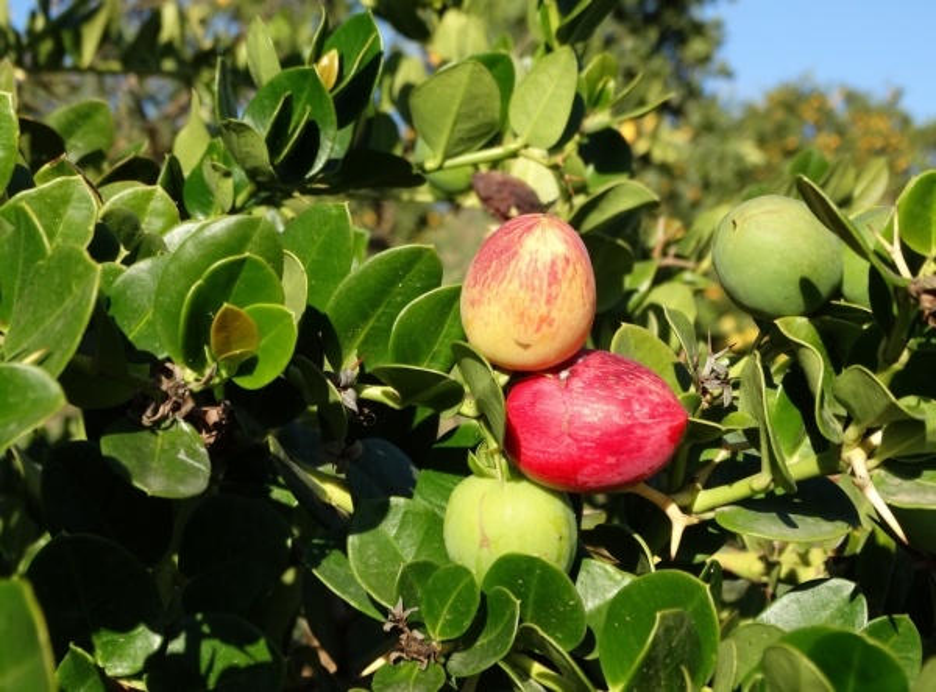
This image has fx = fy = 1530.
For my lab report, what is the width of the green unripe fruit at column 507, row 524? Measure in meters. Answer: 0.034 m.
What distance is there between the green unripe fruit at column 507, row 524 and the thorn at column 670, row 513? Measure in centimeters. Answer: 4.9 cm.
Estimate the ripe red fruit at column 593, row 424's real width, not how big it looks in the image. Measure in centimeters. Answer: 3.6 cm.
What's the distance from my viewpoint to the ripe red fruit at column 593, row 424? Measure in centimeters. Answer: 39.0 cm.
